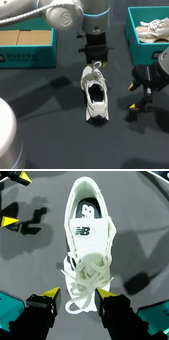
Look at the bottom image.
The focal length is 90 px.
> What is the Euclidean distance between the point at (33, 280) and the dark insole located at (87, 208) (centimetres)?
25.1
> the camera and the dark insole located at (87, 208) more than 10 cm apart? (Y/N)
Y.
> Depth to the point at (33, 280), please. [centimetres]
24.6
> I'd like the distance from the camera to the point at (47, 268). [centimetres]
24.6
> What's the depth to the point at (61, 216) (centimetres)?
24.5
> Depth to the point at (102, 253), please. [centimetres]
16.6
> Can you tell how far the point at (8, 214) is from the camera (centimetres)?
24.8
